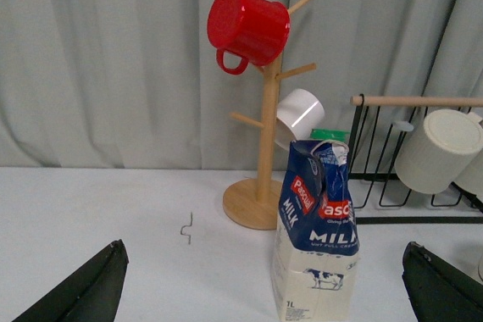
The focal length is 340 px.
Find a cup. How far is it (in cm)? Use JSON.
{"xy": [247, 25], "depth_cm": 34.7}
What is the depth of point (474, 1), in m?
0.46
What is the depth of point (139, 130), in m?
0.57
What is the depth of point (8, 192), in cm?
56.6
